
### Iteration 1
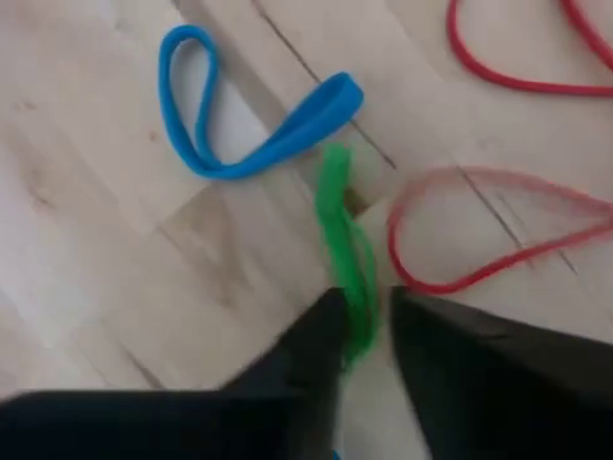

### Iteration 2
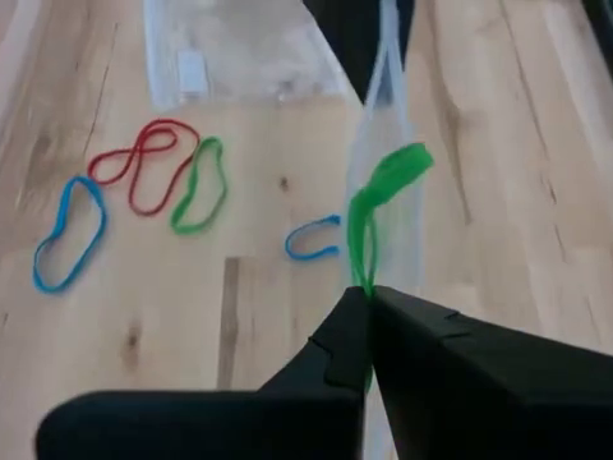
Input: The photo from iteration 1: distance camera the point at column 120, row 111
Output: 4.5 in
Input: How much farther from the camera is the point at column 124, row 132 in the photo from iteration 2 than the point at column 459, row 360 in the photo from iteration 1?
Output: 9.4 in
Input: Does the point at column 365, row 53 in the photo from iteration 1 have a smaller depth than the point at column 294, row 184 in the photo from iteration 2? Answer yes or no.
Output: Yes
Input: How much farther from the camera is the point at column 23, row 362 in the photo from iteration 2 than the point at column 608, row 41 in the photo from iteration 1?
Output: 5.5 in
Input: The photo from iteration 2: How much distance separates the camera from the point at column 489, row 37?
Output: 15.5 in
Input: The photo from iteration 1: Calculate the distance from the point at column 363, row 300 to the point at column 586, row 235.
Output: 2.3 in
